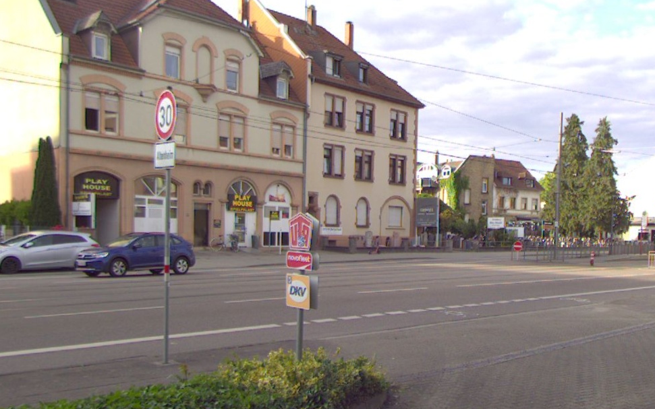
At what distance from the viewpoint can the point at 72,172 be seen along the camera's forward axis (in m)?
35.0

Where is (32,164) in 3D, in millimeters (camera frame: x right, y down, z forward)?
(-13983, -1779, 33396)

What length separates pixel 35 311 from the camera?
12.8 meters

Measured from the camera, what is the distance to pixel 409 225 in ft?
175

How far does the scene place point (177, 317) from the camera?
41.4ft

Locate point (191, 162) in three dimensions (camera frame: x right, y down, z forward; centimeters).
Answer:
(-772, -228, 3929)

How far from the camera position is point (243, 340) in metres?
10.0

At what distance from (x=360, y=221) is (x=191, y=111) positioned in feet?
51.1

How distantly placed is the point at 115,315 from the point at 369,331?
480cm

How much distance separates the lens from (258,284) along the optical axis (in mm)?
19165

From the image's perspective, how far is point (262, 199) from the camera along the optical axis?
43226 millimetres

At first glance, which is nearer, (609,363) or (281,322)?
(609,363)

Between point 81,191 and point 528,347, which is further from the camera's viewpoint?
point 81,191

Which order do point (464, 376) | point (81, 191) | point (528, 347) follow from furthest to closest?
point (81, 191) → point (528, 347) → point (464, 376)

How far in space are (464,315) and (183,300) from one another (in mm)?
6223

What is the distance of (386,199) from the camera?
169 ft

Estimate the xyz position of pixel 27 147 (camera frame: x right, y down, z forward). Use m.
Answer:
(-15.48, -2.76, 36.45)

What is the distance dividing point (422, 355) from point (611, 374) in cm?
261

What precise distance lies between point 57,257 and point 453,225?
44.1 metres

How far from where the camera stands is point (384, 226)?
169 ft

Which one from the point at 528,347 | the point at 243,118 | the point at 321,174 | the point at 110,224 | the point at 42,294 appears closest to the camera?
the point at 528,347

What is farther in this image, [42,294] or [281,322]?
[42,294]

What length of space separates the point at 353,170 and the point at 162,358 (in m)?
43.9
